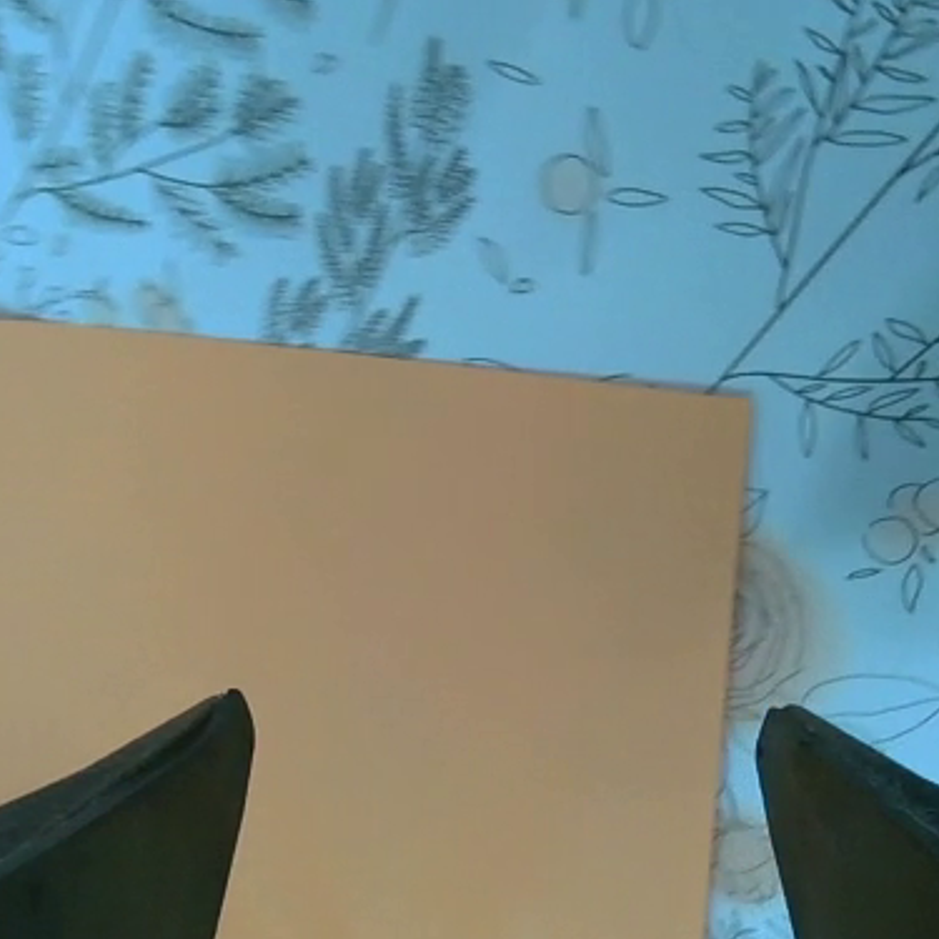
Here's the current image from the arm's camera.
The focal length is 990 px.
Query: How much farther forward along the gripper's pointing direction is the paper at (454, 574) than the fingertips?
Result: About 5.3cm.
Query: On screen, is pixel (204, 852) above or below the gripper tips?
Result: Below.
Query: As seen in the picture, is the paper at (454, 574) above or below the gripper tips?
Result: Above.
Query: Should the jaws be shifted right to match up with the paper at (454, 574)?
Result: No.
